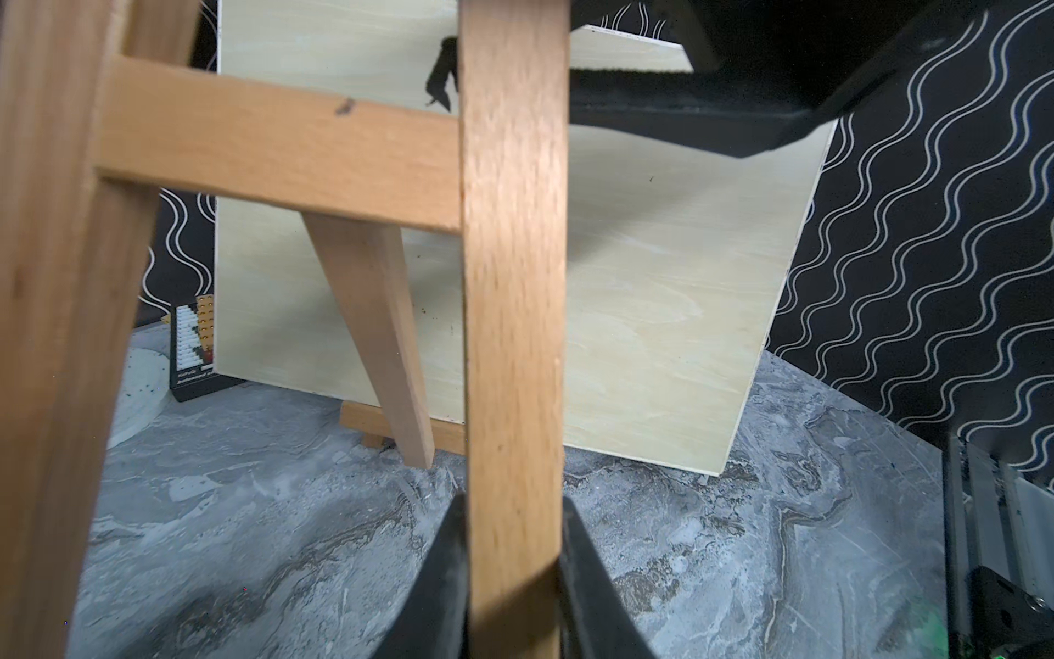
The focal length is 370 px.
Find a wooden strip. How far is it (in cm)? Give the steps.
Position in the image: (514, 44)
Edge pixels: (465, 328), (564, 328)
Apparent size = 564 - 465 = 99 px
Physical size ~ 1.8 cm
Distance = focal length * physical size / apparent size = 370 * 1.8 / 99 = 6.7 cm
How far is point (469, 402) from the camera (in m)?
0.067
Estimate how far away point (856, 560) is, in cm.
33.2
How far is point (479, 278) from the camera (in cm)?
6.7
